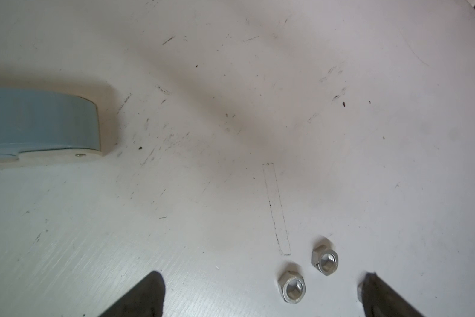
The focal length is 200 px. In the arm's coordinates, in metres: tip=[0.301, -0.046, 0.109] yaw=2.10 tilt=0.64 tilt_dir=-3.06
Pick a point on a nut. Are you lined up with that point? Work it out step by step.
Nut: at (291, 281)
Going straight down, the gripper lands at: (229, 240)
Error right in the image ≈ 0.060 m
Error up in the image ≈ -0.040 m
Image right, in the arm's axes = (cos(yaw), sin(yaw)) = (cos(2.10), sin(2.10)) = (-0.505, 0.863)
Image up, in the arm's axes = (-sin(yaw), cos(yaw)) = (-0.863, -0.505)
Move = error right × image right + error up × image up = 0.060 × (-0.505, 0.863) + (-0.040) × (-0.863, -0.505) = (0.004, 0.072) m
Goal = tip + move = (0.301, -0.046) + (0.004, 0.072) = (0.305, 0.026) m
Distance to move = √(0.004² + 0.072²) = 0.072 m
Lined up (within 0.02 m)? 0.072 ≥ 0.02, so no
